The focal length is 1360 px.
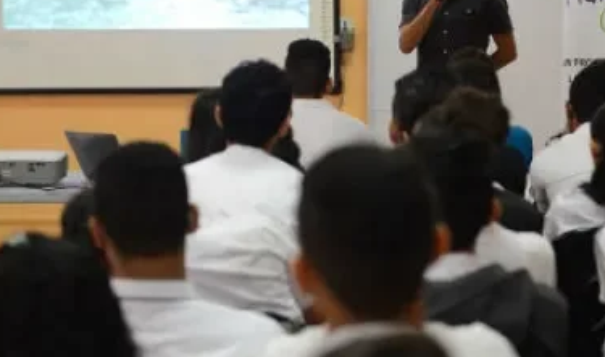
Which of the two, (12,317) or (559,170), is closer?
(12,317)

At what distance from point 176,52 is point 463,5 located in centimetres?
187

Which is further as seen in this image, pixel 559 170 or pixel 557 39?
pixel 557 39

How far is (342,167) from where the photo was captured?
1.59 metres

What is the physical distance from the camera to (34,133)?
680 centimetres

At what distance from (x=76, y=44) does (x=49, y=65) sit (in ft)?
0.56

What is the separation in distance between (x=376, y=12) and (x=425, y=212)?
16.5ft

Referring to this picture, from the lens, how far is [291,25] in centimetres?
657

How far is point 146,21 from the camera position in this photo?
21.8 ft

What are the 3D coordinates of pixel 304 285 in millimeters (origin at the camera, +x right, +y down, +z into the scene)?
(2, 124, 1597)

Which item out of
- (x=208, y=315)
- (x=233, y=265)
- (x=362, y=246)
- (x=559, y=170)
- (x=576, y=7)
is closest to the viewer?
(x=362, y=246)

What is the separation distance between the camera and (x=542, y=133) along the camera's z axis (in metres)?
6.58

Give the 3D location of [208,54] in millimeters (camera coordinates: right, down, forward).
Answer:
(-452, -602, 6640)

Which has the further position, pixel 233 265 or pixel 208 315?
pixel 233 265

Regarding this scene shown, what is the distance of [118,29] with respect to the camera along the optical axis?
6.67 meters

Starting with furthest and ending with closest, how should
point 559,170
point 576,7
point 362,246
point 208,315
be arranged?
1. point 576,7
2. point 559,170
3. point 208,315
4. point 362,246

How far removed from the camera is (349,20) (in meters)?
6.57

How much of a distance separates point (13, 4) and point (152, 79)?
2.48 feet

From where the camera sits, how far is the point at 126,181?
2112 millimetres

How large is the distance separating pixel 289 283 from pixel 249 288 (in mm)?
97

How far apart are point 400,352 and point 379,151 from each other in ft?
2.08

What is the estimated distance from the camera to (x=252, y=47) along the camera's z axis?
21.6 ft

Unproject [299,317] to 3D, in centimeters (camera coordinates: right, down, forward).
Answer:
(-1, 27, 267)
